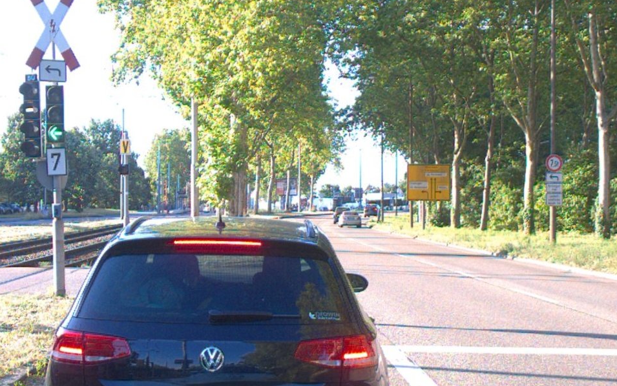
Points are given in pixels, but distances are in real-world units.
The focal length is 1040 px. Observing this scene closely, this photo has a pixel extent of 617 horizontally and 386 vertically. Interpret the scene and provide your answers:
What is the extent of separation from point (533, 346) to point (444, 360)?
1.76m

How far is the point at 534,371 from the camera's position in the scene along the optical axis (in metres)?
10.2

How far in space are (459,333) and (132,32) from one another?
164 feet

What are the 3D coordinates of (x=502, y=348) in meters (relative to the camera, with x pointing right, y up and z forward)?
(2.17, -1.65, 11.71)

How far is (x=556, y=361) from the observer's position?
35.7 ft

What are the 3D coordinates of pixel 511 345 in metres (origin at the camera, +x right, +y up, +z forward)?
(2.32, -1.66, 12.02)

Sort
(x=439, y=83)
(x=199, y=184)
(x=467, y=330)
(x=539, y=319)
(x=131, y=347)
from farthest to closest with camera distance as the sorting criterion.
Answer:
(x=439, y=83), (x=199, y=184), (x=539, y=319), (x=467, y=330), (x=131, y=347)

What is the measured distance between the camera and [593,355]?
11.3m

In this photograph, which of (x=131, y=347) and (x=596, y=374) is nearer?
(x=131, y=347)

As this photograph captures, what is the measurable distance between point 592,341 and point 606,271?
1552cm

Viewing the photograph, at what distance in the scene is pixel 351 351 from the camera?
4890 millimetres

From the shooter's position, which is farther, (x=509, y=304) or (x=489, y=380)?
(x=509, y=304)

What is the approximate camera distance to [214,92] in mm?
41329

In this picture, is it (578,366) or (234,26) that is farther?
(234,26)

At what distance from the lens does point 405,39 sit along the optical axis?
64.9 meters

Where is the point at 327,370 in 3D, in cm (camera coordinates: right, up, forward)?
(9, -77, 472)

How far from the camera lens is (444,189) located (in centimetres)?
6808

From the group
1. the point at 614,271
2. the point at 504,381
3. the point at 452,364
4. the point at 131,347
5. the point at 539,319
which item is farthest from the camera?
the point at 614,271

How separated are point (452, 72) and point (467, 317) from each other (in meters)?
49.5

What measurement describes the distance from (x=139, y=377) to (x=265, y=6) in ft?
99.9

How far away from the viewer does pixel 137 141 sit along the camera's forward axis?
27.9 meters

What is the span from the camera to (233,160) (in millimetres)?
40807

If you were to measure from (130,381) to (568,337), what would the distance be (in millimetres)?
9305
